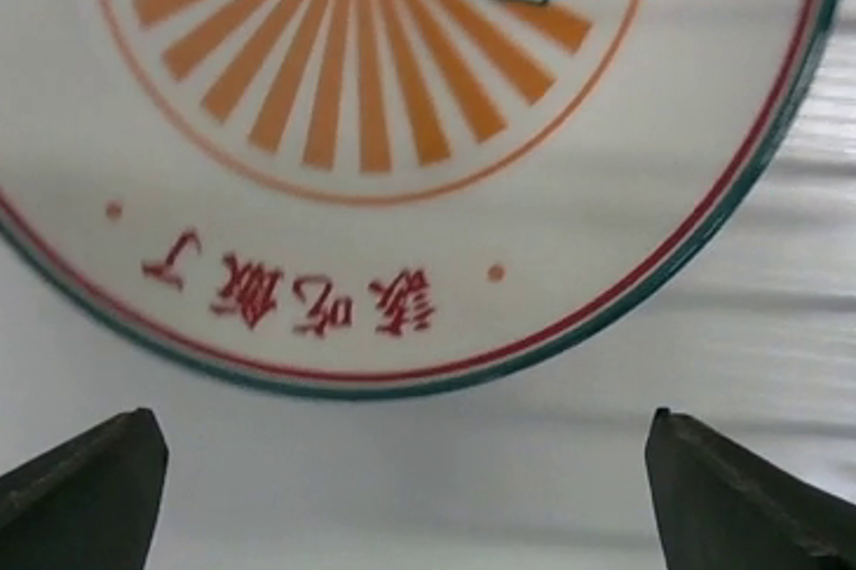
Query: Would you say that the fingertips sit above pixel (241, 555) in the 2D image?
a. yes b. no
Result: a
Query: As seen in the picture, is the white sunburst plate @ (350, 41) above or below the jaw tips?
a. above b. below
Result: a
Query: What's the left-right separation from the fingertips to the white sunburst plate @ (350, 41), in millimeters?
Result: left 12 mm
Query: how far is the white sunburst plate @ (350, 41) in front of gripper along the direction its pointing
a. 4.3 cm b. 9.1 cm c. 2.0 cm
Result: b
